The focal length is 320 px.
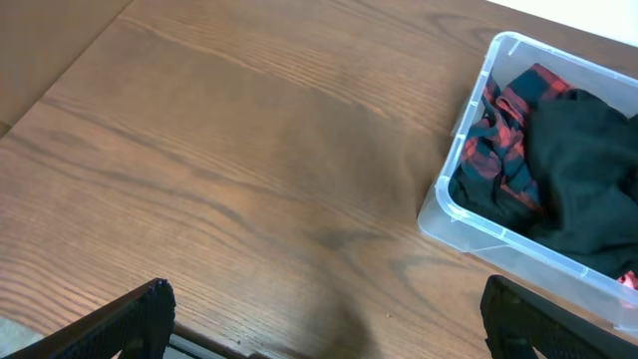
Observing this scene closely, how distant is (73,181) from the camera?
0.447 m

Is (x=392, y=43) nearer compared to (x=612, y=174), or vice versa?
(x=612, y=174)

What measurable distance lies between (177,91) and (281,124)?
0.582 feet

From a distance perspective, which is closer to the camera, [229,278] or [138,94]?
[229,278]

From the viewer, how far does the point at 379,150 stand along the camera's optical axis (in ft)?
1.606

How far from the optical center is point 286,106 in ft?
1.683

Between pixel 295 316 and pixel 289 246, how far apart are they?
86 millimetres

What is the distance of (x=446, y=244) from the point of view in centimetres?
43.5

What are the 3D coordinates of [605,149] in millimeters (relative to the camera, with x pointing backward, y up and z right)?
(-338, 33, 301)

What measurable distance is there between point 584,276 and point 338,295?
10.01 inches

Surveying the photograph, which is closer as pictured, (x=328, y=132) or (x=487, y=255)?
(x=487, y=255)

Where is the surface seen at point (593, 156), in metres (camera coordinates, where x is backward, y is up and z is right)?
(-0.336, 0.025, 0.286)

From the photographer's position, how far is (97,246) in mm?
413

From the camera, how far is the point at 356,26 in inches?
23.14

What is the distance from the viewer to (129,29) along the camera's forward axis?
0.560 metres

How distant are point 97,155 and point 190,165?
13.7 cm

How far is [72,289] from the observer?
39.2 cm
